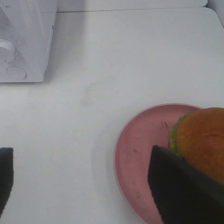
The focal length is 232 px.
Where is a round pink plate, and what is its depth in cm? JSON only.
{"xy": [141, 145], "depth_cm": 38.5}
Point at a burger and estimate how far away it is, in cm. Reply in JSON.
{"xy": [207, 140], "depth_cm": 28.4}
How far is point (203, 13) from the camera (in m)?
0.574
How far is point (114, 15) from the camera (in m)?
0.592
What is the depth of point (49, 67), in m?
0.506
